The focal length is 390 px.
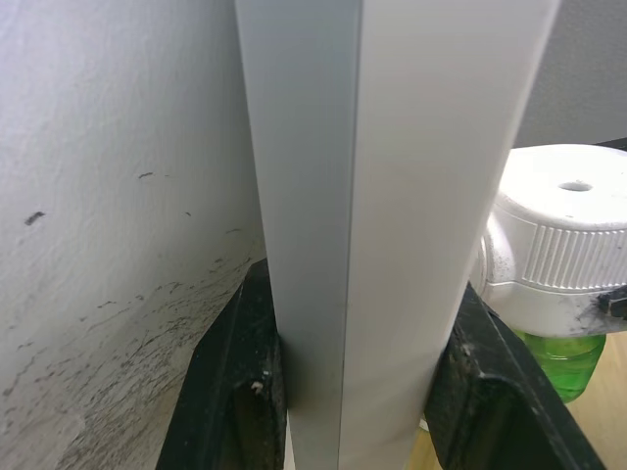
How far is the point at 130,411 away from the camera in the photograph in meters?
0.09

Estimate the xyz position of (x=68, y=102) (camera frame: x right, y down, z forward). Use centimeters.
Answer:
(-3.7, -1.9, 5.9)

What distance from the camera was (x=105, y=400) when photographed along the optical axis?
85 millimetres

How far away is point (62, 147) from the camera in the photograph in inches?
2.37

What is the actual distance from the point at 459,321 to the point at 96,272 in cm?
6.5

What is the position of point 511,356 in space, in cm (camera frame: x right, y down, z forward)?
(3.1, 2.0, 6.0)

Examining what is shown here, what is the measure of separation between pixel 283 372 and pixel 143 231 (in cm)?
3.7

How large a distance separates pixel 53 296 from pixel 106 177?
0.90 inches

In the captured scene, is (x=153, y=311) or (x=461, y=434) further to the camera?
(x=153, y=311)

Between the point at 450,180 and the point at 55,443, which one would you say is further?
the point at 55,443

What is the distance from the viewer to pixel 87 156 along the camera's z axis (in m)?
0.06

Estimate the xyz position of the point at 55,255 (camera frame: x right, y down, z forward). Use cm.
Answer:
(-4.3, 0.4, 6.5)

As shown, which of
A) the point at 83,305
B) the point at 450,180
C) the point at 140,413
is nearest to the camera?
the point at 450,180

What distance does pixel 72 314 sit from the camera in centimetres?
7.1

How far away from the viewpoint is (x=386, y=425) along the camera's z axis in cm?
7.4

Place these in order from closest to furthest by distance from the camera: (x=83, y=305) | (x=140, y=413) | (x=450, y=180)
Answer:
(x=450, y=180) → (x=83, y=305) → (x=140, y=413)

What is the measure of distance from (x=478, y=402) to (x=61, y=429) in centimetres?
8.1

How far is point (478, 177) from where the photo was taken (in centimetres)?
5.1

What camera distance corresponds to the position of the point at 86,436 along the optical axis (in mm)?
86

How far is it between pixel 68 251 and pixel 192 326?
36 mm

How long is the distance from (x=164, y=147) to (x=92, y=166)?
0.040ft

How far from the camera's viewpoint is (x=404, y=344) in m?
0.06
